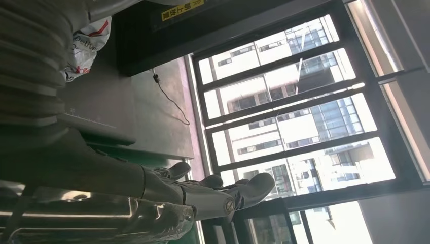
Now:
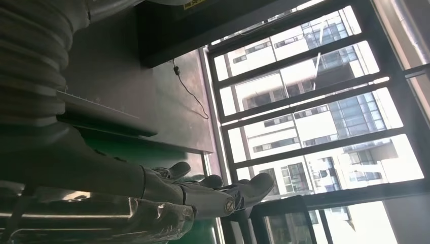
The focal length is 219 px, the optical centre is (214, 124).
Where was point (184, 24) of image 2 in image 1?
[162, 35]
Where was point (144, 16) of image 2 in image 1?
[123, 25]
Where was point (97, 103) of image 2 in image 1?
[72, 114]
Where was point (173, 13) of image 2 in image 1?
[152, 24]
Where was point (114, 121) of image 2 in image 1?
[89, 132]
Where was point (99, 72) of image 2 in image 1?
[74, 84]
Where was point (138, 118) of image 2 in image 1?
[115, 127]
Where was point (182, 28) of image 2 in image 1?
[160, 39]
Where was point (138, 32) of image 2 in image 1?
[116, 41]
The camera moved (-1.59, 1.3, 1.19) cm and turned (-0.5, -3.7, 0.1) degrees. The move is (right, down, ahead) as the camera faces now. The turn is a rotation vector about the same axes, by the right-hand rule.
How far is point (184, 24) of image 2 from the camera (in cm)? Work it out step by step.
Match in image 1: (162, 35)
Lens distortion: small
Without the rotation = (162, 35) rotated by (0.5, 3.7, -0.1) degrees = (176, 34)
Shift in y = 34 - 24 = 10 px
Pixels from centre = 34 - 124 = -90 px
Depth = (focal length * move down - pixels from centre * move ahead) / shift = (219 * 1.3 - (-90) * 1.19) / 10 = (284.7 - (-107.1)) / 10 = 391.8 / 10 = 39.2 cm
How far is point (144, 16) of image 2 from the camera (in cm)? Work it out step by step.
Match in image 1: (123, 25)
Lens distortion: small
Without the rotation = (123, 25) rotated by (0.5, 3.7, -0.1) degrees = (139, 25)
Shift in y = 25 - 16 = 9 px, too small to triangulate
Estimated depth: about 43.8 cm
